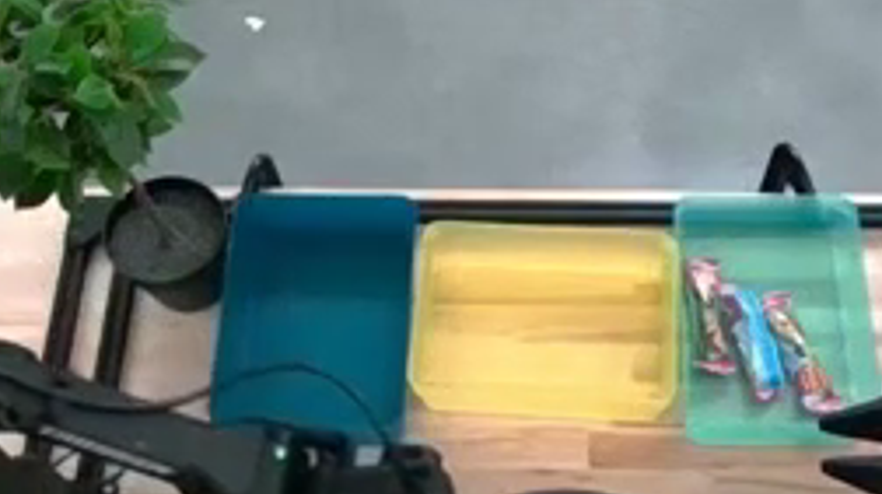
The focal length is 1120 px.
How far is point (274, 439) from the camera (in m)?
0.782
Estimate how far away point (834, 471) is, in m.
0.800
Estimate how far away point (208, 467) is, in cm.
74.9
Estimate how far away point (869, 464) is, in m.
0.783
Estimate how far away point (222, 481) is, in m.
0.751
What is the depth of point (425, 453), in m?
0.937
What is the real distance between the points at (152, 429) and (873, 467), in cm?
49.1
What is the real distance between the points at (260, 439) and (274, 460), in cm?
1.8
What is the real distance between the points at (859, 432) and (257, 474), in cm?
44.1
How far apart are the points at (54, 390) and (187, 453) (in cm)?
9.4
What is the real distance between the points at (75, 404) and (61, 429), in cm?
1.8
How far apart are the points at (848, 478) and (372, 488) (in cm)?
33.9
